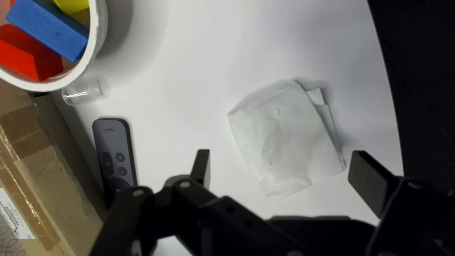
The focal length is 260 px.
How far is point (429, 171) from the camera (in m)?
1.00
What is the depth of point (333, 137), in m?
0.28
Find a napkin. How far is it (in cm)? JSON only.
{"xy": [287, 138], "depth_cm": 26.8}
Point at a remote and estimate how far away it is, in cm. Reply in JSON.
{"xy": [114, 156], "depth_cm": 33.8}
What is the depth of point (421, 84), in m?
0.91
